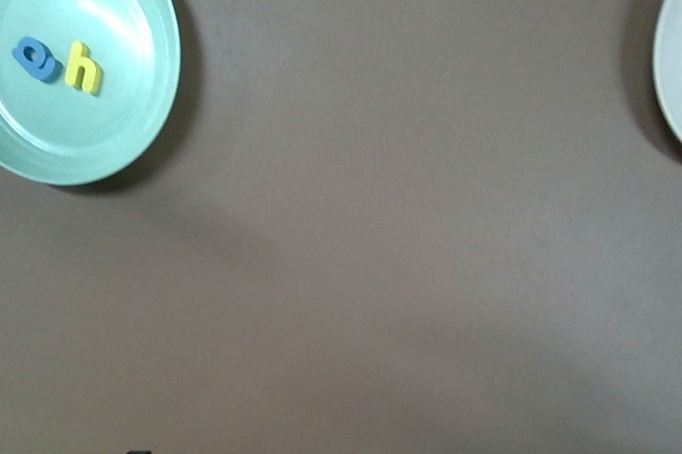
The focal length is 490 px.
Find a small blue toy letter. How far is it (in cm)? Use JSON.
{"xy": [33, 54], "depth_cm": 38.0}
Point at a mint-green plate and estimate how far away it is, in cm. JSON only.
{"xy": [55, 134], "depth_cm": 39.1}
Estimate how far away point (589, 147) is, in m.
0.37
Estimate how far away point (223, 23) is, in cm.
36.8
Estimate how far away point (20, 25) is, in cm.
37.6
